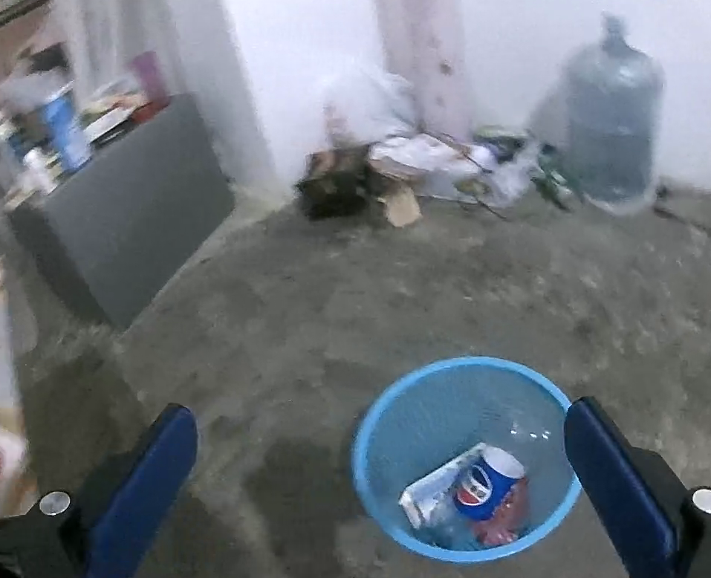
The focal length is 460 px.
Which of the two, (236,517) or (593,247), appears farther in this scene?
(593,247)

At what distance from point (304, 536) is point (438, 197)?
89.4cm

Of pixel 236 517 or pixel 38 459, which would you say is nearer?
pixel 236 517

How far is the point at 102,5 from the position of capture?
102.2 cm

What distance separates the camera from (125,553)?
0.069 metres

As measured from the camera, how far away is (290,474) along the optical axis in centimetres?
71.3

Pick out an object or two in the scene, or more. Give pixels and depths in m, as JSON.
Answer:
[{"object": "Pepsi bottle", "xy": [482, 489], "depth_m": 0.499}]

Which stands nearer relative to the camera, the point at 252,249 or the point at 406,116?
the point at 252,249

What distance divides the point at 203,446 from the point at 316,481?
23.7 centimetres

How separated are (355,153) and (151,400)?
0.825 metres

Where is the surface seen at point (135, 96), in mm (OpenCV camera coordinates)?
(-625, -535, 1103)

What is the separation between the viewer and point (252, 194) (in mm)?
1421

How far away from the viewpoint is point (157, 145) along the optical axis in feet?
3.505

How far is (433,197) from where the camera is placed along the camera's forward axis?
1.206 metres

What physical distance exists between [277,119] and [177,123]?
293 mm

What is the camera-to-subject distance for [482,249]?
1020mm

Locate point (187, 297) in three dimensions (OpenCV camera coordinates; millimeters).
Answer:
(-432, 23, 1124)

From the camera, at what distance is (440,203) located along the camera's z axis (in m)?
1.189
